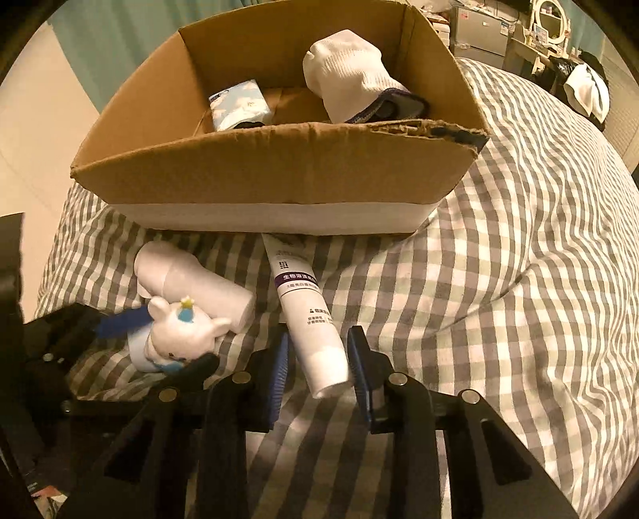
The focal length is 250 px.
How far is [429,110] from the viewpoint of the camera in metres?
0.112

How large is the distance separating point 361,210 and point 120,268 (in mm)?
206

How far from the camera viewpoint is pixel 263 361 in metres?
0.084

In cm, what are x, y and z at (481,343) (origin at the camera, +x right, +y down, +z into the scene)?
(9.2, 4.6, 11.2)

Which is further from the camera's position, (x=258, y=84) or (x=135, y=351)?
(x=258, y=84)

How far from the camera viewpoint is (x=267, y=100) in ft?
0.681

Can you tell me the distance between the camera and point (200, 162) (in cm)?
8.3

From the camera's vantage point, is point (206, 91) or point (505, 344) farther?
point (206, 91)

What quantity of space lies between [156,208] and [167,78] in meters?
0.141

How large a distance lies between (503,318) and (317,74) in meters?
0.205

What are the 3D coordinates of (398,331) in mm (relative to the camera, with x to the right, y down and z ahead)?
(46, 39, 133)

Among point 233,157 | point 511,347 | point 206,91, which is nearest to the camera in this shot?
point 233,157

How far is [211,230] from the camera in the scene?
15.0cm

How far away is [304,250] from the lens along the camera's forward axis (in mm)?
162

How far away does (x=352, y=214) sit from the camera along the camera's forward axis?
12.0cm

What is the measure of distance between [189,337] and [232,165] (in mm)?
108

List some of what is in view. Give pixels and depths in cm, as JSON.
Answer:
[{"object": "tube", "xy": [307, 319], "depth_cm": 11.0}, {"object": "box", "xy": [279, 168], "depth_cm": 8.7}, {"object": "bed", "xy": [519, 260], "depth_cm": 13.1}]

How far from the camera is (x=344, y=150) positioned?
7.6 cm
